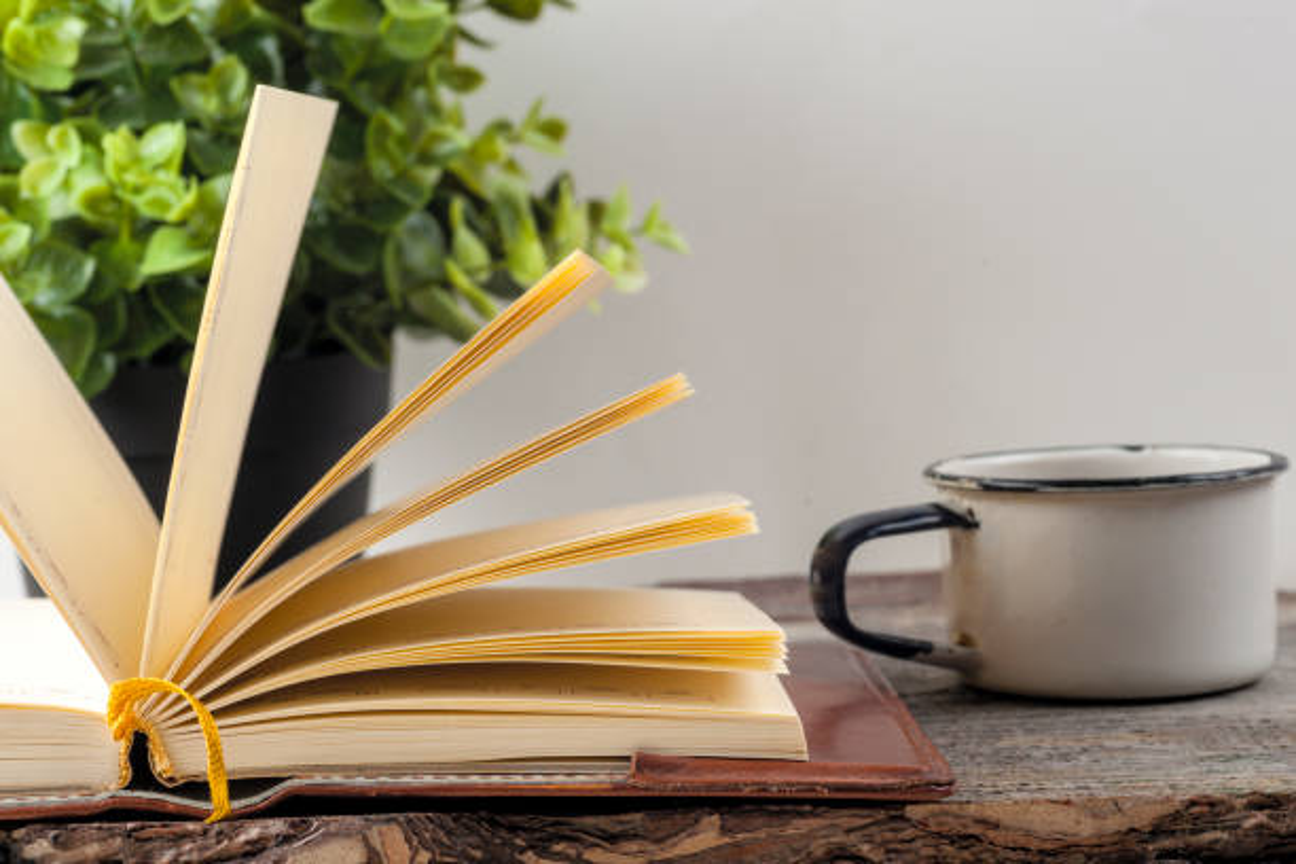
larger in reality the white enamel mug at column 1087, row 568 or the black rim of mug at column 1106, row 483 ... white enamel mug
